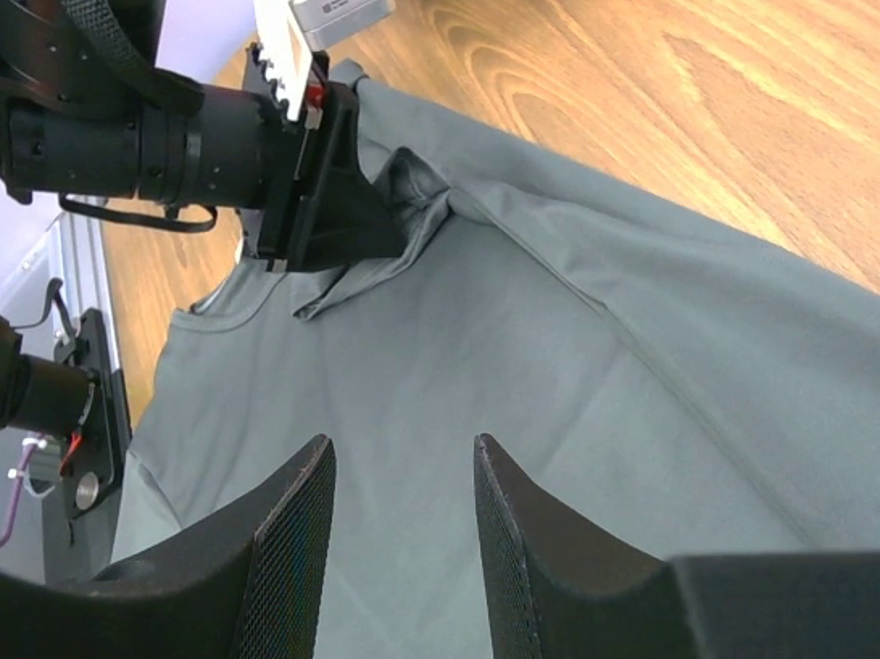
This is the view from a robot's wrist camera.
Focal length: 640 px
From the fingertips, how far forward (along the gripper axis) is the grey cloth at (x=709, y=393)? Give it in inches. 3.2 in
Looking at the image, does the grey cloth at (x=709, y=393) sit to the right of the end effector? yes
